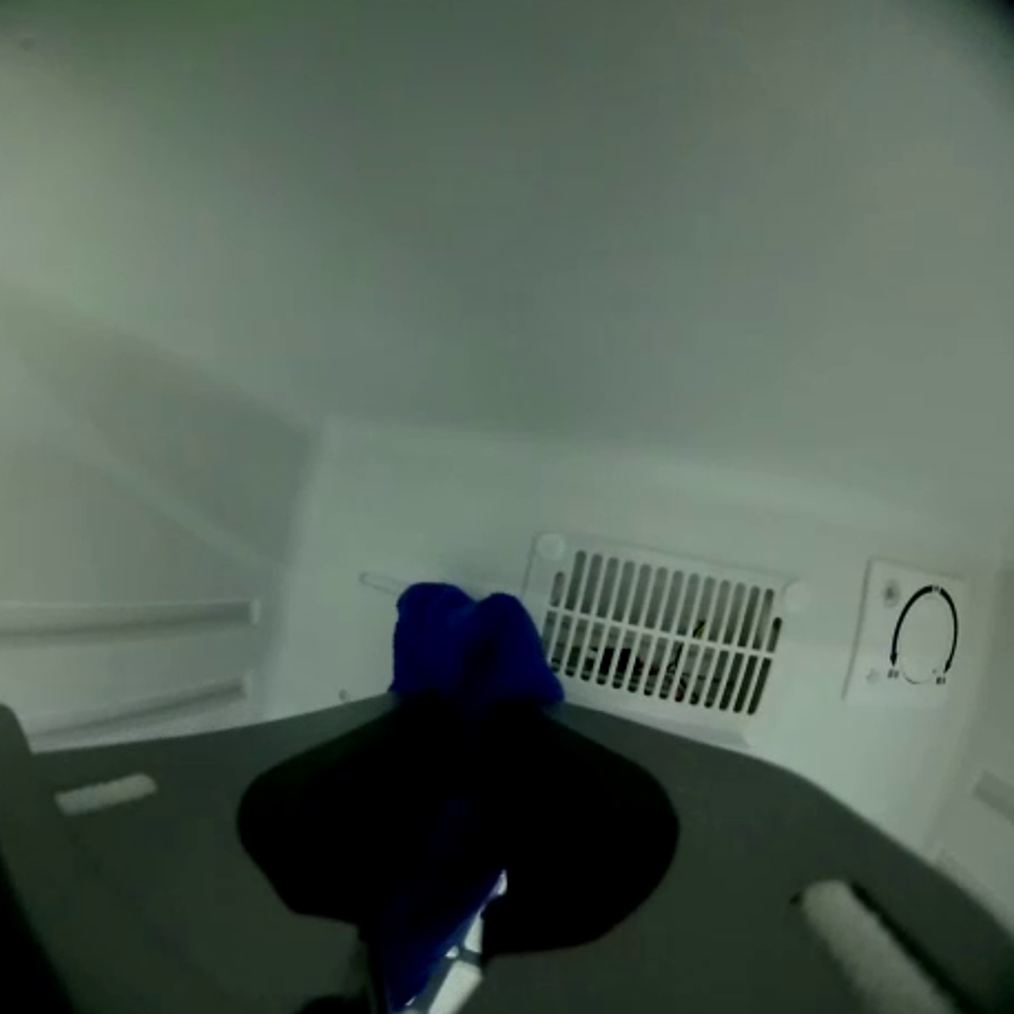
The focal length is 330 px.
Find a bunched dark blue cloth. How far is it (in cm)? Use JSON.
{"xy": [468, 643], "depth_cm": 10.3}
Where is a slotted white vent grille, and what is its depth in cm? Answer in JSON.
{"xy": [663, 627], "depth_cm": 10.7}
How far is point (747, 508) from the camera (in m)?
0.10
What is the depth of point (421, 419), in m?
0.13
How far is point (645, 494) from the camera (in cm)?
11.2
